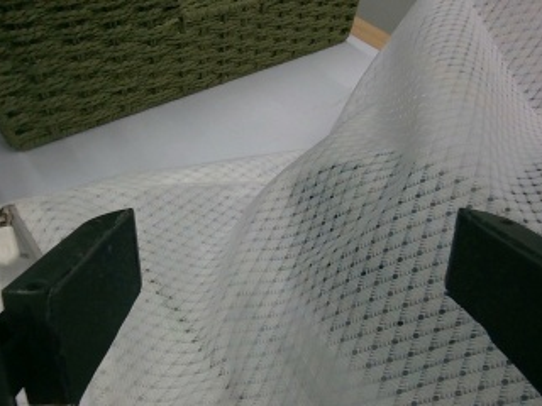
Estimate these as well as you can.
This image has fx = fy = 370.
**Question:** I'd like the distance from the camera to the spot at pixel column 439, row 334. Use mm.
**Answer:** Around 150 millimetres.

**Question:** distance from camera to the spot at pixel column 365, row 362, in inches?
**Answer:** It's roughly 6.2 inches from the lens.

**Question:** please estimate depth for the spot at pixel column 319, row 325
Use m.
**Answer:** The depth is 0.170 metres.

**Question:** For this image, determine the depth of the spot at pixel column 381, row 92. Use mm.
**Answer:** Roughly 239 millimetres from the viewpoint.

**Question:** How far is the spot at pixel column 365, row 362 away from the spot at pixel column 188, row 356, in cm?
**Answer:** About 9.0 centimetres apart.

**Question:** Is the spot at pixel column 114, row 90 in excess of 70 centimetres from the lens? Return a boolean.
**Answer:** False

